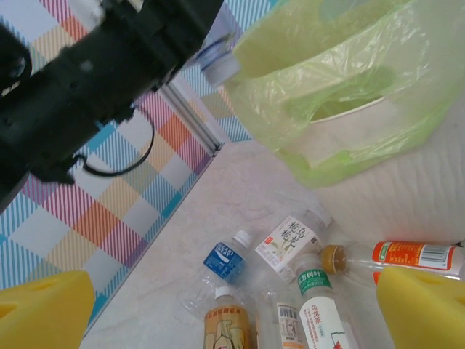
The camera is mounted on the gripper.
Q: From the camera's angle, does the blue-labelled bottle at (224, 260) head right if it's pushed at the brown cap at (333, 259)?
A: yes
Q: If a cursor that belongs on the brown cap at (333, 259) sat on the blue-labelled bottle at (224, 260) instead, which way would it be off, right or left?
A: left
